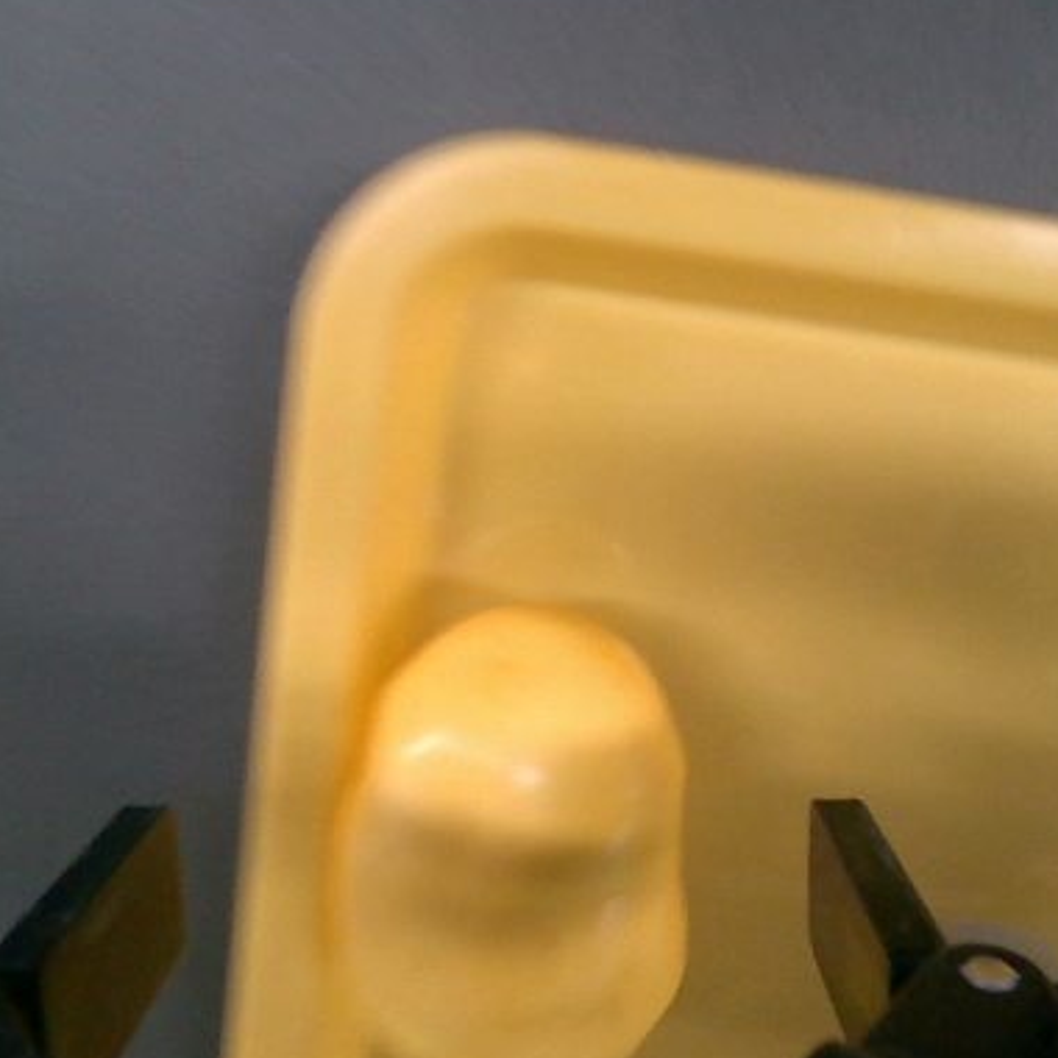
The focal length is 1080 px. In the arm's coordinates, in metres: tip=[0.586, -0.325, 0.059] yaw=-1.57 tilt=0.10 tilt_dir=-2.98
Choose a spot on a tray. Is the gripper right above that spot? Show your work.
Tray: pixel (1000, 597)
Where the gripper would land: (499, 850)
Error right in the image ≈ 0.100 m
Error up in the image ≈ 0.023 m
Image right, in the arm's axes = (cos(yaw), sin(yaw)) = (cos(-1.57), sin(-1.57)) = (0.001, -1.000)
Image up, in the arm's axes = (-sin(yaw), cos(yaw)) = (1.000, 0.001)
Move = error right × image right + error up × image up = 0.100 × (0.001, -1.000) + 0.023 × (1.000, 0.001) = (0.023, -0.100) m
Goal = tip + move = (0.586, -0.325) + (0.023, -0.100) = (0.609, -0.425) m
Length of the move = √(0.023² + (-0.100)²) = 0.103 m
Lined up (within 0.02 m)? 0.103 ≥ 0.02, so no
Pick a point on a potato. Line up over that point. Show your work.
Potato: pixel (513, 861)
Where the gripper would land: (499, 850)
Error right in the image ≈ 0.002 m
Error up in the image ≈ -0.002 m
Image right, in the arm's axes = (cos(yaw), sin(yaw)) = (cos(-1.57), sin(-1.57)) = (0.001, -1.000)
Image up, in the arm's axes = (-sin(yaw), cos(yaw)) = (1.000, 0.001)
Move = error right × image right + error up × image up = 0.002 × (0.001, -1.000) + (-0.002) × (1.000, 0.001) = (-0.002, -0.002) m
Goal = tip + move = (0.586, -0.325) + (-0.002, -0.002) = (0.584, -0.327) m
Length of the move = √((-0.002)² + (-0.002)²) = 0.003 m
Lined up before the move (within 0.02 m)? 0.003 < 0.02, so yes
